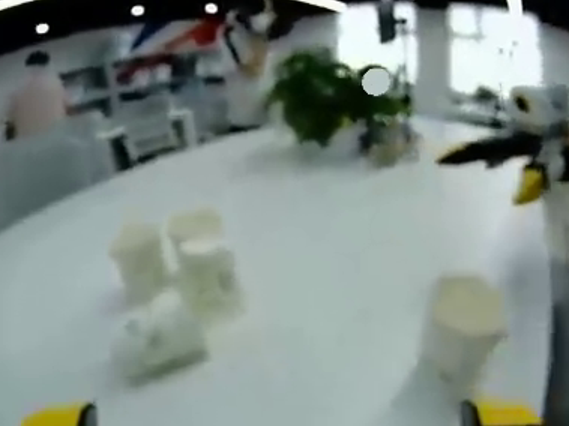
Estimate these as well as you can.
What's the distance to the spot at pixel x=243, y=218 from the camera position (cm)? Round it. Leave out the unit.
Answer:
57
How distant is the spot at pixel x=320, y=344 from the spot at pixel x=434, y=344 (cm)? Round it. Leave out the unit.
Answer:
12
Give me the range from the camera to the spot at pixel x=66, y=45. Measure in cm. Round it. Leave out the unit.
Answer:
362
